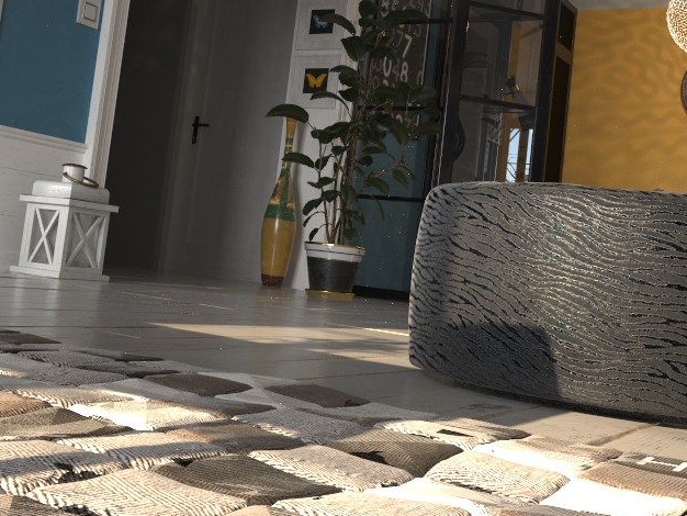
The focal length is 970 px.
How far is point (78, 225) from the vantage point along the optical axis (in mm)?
4021

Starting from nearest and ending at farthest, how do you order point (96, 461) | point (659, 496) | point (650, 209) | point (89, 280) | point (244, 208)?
point (96, 461) → point (659, 496) → point (650, 209) → point (89, 280) → point (244, 208)

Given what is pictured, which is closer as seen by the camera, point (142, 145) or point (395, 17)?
point (395, 17)

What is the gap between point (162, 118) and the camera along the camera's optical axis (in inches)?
287

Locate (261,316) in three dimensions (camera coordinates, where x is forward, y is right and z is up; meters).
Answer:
(2.94, -0.24, -0.17)

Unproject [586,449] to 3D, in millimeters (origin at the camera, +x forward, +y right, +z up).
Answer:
(1012, 250, -196)

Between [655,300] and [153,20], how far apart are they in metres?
6.61

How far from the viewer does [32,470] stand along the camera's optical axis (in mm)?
645

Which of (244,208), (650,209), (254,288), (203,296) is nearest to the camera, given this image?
(650,209)

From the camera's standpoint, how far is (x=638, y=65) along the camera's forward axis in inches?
316

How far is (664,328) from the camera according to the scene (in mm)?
1382

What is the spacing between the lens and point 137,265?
7.31 metres

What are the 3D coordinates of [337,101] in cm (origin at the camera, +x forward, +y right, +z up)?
(622, -4, 101)

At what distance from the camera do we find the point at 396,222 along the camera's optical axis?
6112 mm

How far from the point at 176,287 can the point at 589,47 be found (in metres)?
5.18

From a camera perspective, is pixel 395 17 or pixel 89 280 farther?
pixel 395 17

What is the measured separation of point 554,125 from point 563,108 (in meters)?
0.26

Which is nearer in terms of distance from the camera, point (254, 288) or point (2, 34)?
point (2, 34)

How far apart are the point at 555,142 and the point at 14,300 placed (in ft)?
20.7

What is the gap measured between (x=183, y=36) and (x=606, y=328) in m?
6.32

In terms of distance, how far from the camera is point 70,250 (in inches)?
159

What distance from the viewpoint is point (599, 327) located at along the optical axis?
1400mm

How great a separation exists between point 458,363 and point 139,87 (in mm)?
6326
